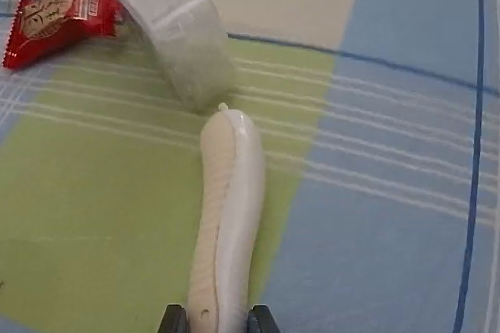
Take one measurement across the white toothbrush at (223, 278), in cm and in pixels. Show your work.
Actual size ≈ 1.8 cm
Edge pixels: (190, 276), (248, 281)
Apparent size = √((248 − 190)² + (281 − 276)²) = 58 px
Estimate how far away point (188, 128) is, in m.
0.226
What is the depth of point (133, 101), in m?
0.238
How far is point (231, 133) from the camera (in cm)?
19.0
